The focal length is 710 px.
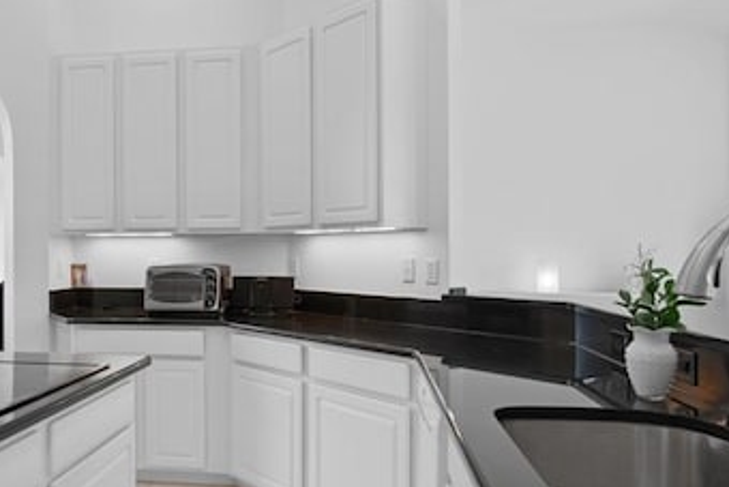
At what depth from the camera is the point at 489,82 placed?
630 cm

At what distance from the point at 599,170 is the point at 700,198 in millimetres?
899

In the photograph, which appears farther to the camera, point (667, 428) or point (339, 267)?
point (339, 267)

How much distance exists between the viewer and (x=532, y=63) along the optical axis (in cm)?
635

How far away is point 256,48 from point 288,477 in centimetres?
232

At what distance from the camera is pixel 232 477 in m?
3.68

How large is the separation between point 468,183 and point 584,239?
3.53 ft

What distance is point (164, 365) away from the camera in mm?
3630

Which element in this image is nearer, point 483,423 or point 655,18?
point 483,423

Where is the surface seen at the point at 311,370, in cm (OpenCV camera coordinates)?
(-24, 55, 308)

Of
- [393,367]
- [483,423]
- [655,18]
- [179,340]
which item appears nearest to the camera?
[483,423]

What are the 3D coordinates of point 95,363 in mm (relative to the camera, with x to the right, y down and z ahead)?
(-824, 368, 2063)

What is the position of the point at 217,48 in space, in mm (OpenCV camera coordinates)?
(-851, -1119, 4012)

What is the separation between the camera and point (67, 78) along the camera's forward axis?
4.01 m

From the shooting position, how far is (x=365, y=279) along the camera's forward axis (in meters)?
3.72

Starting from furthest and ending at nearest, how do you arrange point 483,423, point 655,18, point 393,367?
point 655,18 → point 393,367 → point 483,423

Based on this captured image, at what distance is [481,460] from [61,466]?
1054mm

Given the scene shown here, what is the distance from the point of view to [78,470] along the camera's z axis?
1724mm

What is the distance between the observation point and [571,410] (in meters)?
1.56

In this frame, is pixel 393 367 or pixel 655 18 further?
pixel 655 18

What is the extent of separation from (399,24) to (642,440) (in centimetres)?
230

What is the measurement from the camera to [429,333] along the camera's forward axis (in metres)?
3.12

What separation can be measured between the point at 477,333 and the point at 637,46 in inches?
171
